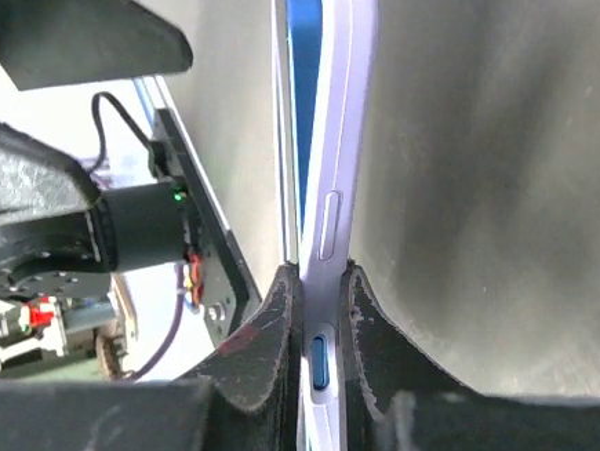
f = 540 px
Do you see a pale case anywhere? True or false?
true

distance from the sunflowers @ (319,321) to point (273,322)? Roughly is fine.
I don't see the sunflowers anywhere in the frame.

